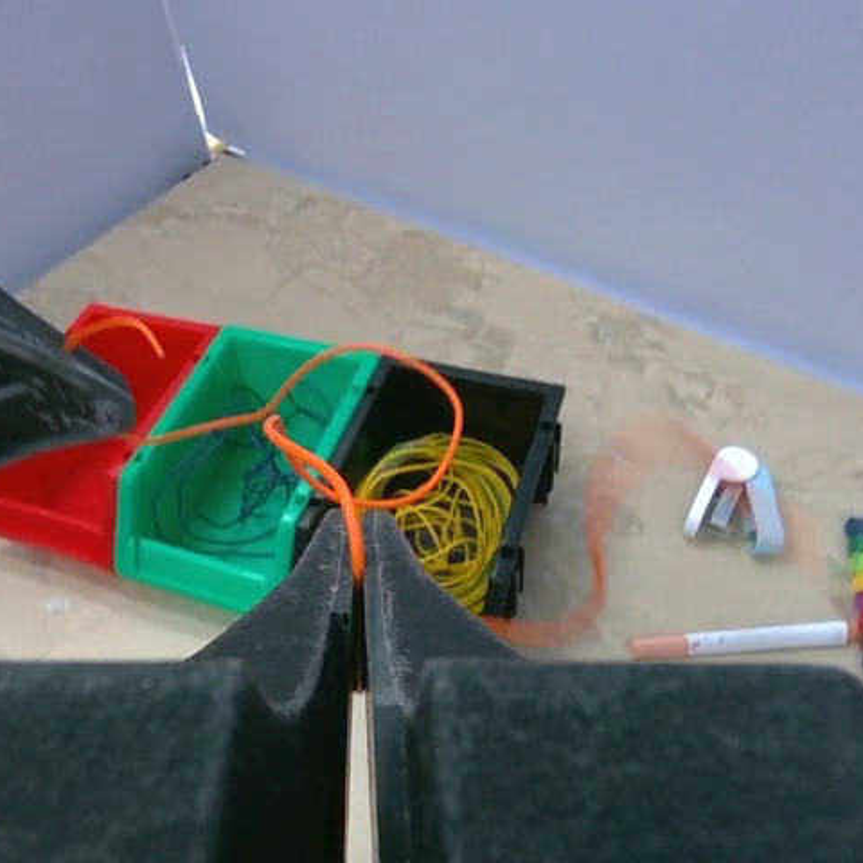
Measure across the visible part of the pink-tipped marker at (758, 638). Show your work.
Physical size ≈ 12.2 cm
Endpoints: (629, 649), (855, 631)
Size in pixels = √((855 − 629)² + (649 − 631)²) = 227 px
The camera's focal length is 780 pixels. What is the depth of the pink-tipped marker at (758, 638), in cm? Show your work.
Distance = focal length × physical size ÷ size in pixels = 780 × 12.2 ÷ 227 = 41.9 cm
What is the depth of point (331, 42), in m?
0.68
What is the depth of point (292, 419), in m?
0.58
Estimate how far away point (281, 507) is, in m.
0.54
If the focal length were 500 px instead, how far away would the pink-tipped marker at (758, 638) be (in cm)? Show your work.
Distance = focal length × physical size ÷ size in pixels = 500 × 12.2 ÷ 227 = 26.9 cm
